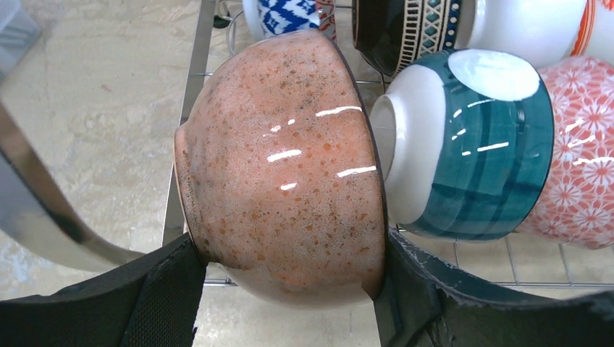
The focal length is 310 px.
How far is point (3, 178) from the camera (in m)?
0.085
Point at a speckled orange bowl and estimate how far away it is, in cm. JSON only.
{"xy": [282, 166], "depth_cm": 9.2}
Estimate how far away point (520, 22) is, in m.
0.203
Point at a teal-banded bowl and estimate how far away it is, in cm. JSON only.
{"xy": [478, 144], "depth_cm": 13.6}
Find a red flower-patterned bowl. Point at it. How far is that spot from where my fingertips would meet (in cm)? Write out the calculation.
Where the fingertips would meet: pixel (295, 229), depth ~ 14.8 cm
Red flower-patterned bowl: pixel (586, 144), depth ~ 14.5 cm
Ahead = object depth - fingertip depth = 14.5 - 14.8 = -0.3 cm
Right of the fingertips ~ 13.8 cm
Down from the fingertips ~ -4.0 cm
Total distance = sqrt(ahead**2 + right**2 + down**2) = sqrt((-0.3)**2 + 13.8**2 + (-4.0)**2) = 14.4 cm
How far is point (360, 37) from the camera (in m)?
0.226
